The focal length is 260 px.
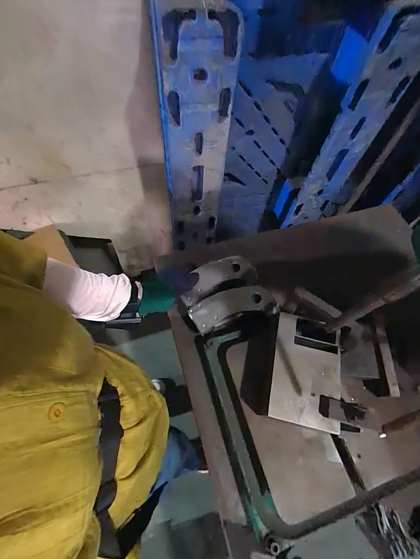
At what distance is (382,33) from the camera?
50.5 centimetres

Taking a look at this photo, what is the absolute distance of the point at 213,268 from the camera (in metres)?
0.597

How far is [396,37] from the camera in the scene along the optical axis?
505 millimetres

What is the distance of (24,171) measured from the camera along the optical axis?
27.97 inches

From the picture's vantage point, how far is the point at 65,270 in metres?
0.415

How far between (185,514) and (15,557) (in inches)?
46.11

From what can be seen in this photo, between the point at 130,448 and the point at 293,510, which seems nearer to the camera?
the point at 130,448

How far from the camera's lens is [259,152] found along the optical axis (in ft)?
2.717

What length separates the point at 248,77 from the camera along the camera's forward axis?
0.618 meters

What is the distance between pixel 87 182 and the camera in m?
0.801

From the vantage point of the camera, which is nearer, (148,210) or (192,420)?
(148,210)

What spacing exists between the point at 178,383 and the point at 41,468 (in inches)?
45.51

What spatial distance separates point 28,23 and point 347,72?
2.271 feet

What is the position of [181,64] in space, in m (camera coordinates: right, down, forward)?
(-0.051, -0.388, 0.467)

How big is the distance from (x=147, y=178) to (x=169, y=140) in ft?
0.863

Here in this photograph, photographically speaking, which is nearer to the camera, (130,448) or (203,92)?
(130,448)

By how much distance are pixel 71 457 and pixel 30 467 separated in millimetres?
28

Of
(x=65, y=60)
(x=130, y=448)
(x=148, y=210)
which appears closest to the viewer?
(x=130, y=448)

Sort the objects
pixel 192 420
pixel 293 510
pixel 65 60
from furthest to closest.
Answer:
pixel 192 420
pixel 65 60
pixel 293 510

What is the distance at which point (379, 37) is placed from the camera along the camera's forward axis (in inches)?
20.25

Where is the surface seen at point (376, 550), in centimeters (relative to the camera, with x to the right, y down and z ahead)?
(27.0, 44.0, 42.0)

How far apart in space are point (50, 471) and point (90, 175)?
0.800m

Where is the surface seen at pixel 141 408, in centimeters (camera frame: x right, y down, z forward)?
(-9.5, 17.9, 35.8)
